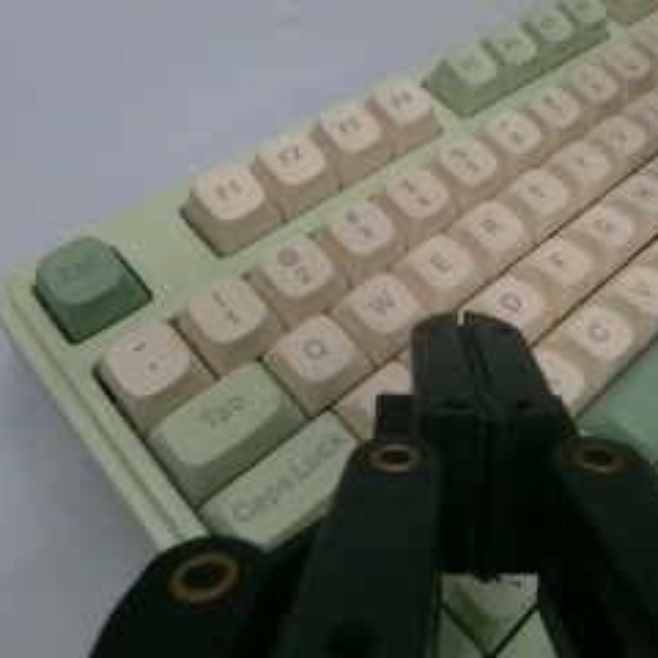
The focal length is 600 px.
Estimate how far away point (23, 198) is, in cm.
19.0
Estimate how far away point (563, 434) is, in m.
0.07
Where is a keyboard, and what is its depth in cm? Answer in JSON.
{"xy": [511, 187], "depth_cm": 16.0}
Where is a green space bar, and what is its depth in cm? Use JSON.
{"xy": [653, 401], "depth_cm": 13.0}
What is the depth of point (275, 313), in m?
0.14
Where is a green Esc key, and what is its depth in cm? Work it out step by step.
Position in the image: (91, 291)
Endpoints: (63, 245), (109, 323)
Span in the image = sqrt((109 - 63)^2 + (323 - 245)^2) = 91 px
Actual span: about 1.9 cm
Distance = focal length * actual span / span in the image = 600 * 1.9 / 91 = 12.5 cm
